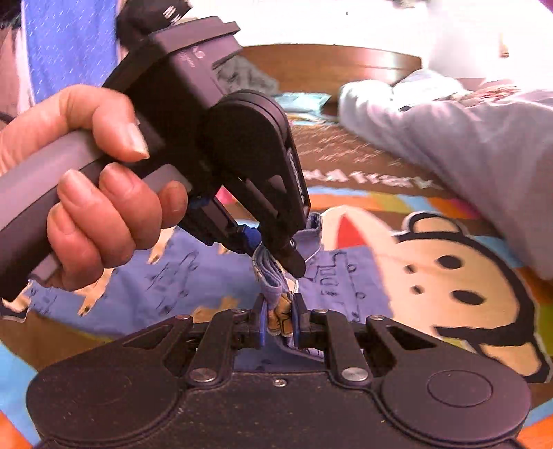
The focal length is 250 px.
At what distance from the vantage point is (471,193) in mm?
388

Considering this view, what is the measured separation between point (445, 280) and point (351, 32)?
1.96 metres

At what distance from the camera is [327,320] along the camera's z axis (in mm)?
90

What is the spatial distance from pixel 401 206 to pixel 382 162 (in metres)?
0.28

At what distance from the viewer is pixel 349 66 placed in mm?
1482

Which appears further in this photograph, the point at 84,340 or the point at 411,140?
the point at 411,140

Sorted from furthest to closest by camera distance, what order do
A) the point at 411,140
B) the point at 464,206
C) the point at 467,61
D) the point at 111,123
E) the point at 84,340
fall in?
the point at 467,61 → the point at 411,140 → the point at 464,206 → the point at 84,340 → the point at 111,123

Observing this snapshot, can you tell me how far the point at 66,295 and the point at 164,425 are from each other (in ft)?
0.96

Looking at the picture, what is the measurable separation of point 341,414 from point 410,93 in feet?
4.80

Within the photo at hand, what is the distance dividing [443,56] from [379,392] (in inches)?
80.52

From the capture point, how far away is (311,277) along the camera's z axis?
275 mm

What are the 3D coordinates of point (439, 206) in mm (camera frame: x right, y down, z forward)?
(312, -62, 433)

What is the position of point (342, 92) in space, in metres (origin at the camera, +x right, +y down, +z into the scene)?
(0.380, -0.884, 1.355)

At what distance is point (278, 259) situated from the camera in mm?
174

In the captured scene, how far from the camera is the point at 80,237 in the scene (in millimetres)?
83

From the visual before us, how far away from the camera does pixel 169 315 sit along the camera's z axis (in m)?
0.21

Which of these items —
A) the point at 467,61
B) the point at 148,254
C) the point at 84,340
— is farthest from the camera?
the point at 467,61

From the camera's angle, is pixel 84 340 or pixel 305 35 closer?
pixel 84 340

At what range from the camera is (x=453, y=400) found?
4.0cm

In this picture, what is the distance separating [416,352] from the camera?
0.06m

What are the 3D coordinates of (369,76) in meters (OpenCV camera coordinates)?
(0.642, -1.154, 1.499)

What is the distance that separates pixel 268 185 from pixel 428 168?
59.6cm

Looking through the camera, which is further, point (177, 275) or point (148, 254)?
point (148, 254)
